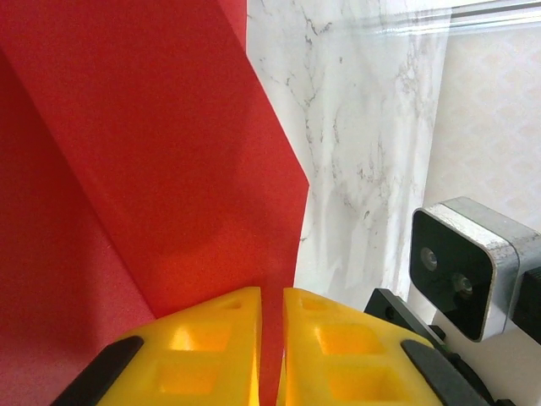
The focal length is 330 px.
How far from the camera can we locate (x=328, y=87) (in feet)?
0.526

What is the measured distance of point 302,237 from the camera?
6.19 inches

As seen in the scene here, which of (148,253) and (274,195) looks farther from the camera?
(274,195)

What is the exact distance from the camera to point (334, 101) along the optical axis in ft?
0.555

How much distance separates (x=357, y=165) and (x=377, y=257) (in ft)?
0.438

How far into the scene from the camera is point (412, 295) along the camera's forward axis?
61.9 centimetres

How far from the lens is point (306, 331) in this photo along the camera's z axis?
6.6cm

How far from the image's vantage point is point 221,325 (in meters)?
0.070

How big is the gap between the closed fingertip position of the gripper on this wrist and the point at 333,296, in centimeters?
12.9

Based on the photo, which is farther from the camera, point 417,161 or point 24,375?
point 417,161

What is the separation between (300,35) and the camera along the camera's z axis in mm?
129

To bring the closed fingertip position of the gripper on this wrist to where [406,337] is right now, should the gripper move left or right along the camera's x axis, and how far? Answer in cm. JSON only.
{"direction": "right", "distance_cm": 2.6}

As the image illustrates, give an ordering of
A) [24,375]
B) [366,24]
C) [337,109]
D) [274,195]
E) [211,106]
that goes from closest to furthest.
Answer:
1. [24,375]
2. [211,106]
3. [274,195]
4. [337,109]
5. [366,24]

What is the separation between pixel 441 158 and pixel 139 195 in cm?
67.8

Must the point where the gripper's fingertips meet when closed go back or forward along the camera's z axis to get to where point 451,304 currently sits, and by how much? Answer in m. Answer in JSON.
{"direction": "forward", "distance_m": 0.033}

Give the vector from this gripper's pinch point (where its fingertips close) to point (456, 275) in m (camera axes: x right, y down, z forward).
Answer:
(0.069, -0.002, 0.027)

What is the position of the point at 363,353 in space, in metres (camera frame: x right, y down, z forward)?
(0.019, 0.031, 0.068)

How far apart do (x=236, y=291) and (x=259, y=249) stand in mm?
20

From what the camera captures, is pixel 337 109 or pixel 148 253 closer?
pixel 148 253

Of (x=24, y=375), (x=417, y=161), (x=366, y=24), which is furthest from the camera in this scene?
(x=417, y=161)

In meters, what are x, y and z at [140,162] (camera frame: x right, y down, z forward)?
(-0.028, -0.009, 0.073)

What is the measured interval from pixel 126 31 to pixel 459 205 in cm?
12.7

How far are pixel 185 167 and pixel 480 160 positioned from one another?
26.51 inches

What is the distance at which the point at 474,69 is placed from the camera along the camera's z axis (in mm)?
629

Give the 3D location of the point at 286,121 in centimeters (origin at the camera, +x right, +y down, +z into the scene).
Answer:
(0.7, -3.1, 12.9)

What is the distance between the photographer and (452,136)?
634mm

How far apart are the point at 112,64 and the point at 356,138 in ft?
0.552
